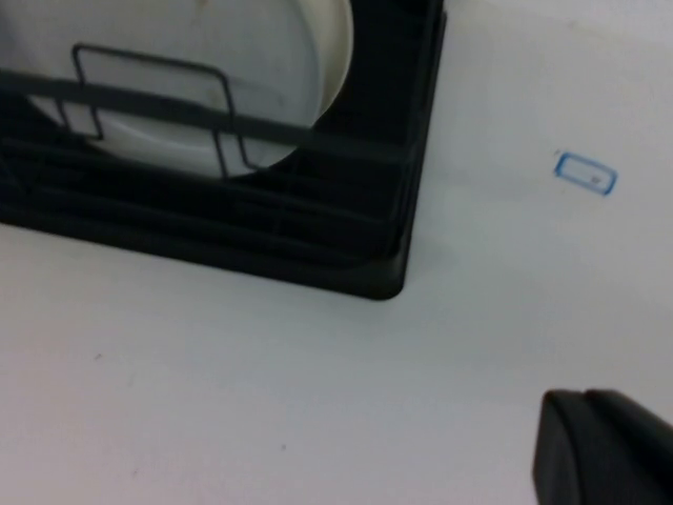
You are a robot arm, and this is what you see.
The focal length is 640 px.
Between the surface at (x=86, y=459) and the surface at (x=141, y=192), the one that lies farther from the camera is the surface at (x=141, y=192).
Along the camera's viewing axis, the surface at (x=268, y=174) is 0.386 m out.
The depth of the surface at (x=45, y=28) is 0.339 m.
The surface at (x=78, y=431) sits 0.328 m from the camera.
The surface at (x=319, y=331) sits 0.365 m from the camera.
Seen from the camera, the surface at (x=661, y=137) lies at a depth of 0.463 m.
